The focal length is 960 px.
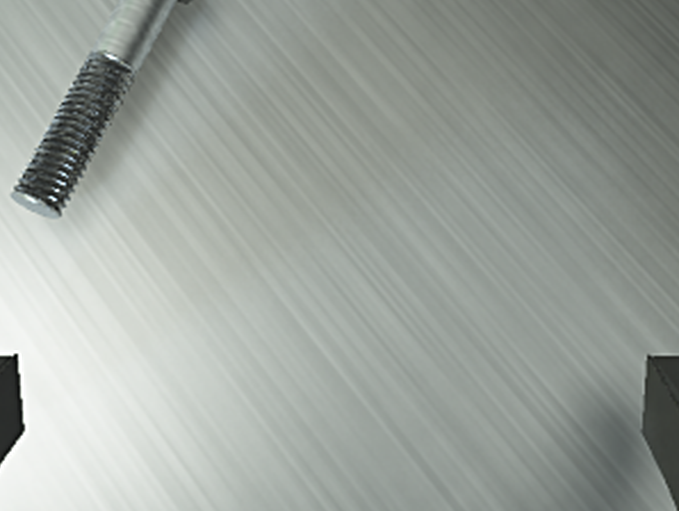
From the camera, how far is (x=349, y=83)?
194mm

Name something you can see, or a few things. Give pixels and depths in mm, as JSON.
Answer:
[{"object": "bolt", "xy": [112, 65], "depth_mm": 182}]

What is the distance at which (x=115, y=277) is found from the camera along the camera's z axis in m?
0.183

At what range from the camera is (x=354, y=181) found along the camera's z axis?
18.9 centimetres

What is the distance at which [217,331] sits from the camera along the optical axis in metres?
0.180
